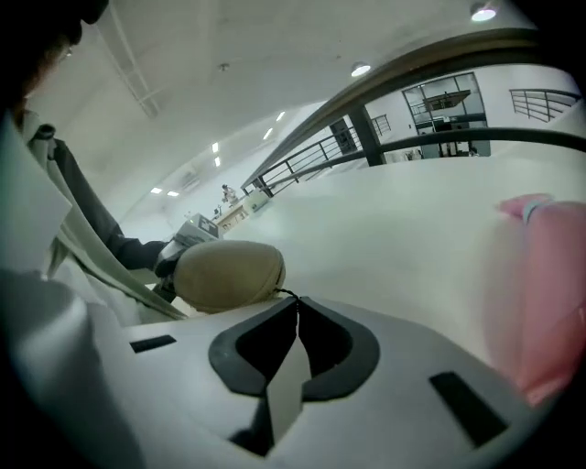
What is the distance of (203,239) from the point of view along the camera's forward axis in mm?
217

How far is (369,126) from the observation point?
0.371m
